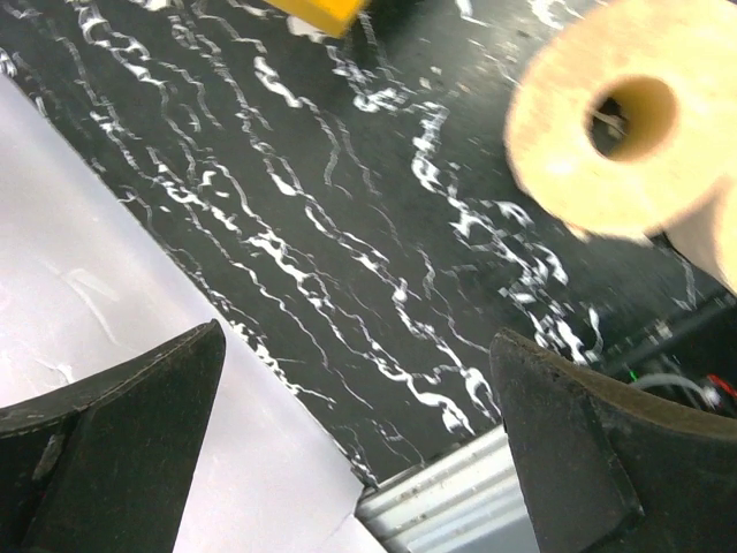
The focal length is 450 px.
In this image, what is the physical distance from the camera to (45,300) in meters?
0.38

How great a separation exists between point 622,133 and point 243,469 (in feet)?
1.35

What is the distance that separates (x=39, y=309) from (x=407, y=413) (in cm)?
33.1

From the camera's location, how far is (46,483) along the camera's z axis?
6.8 centimetres

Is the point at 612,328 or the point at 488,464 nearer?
the point at 612,328

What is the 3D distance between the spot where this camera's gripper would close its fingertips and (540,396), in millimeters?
62

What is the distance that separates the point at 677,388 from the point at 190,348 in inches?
13.82

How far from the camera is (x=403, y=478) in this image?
1.491 feet

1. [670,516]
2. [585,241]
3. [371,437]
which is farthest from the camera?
[371,437]

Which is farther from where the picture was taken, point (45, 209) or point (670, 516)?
point (45, 209)

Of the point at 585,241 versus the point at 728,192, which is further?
the point at 585,241

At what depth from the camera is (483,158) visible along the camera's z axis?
340 millimetres

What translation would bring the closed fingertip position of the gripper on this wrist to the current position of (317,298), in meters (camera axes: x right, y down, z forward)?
(-0.038, -0.001, 0.272)

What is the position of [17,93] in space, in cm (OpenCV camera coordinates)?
(-35.1, -19.0, 45.7)

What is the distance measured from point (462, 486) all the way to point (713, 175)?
34.2cm

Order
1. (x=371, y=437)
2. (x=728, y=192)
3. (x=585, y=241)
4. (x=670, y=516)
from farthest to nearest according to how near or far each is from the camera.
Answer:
(x=371, y=437), (x=585, y=241), (x=728, y=192), (x=670, y=516)

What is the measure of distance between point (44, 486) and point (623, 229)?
25.1 centimetres

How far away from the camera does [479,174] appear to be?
345 mm

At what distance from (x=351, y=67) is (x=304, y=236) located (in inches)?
5.71

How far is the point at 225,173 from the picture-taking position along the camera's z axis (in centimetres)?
41.0

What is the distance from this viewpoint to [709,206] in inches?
8.75

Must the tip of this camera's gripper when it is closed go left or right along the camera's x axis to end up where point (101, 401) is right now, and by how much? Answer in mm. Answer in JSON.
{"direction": "left", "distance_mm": 47}

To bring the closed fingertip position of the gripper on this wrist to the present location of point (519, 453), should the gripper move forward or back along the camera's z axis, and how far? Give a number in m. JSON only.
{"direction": "back", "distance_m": 0.028}

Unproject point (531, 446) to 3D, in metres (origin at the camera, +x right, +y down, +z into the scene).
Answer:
(0.043, 0.042, 0.113)

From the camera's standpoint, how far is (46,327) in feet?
1.19

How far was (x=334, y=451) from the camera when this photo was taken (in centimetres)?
47.1

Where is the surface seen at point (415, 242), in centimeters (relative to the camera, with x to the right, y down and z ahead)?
(4.6, -3.1, 37.6)
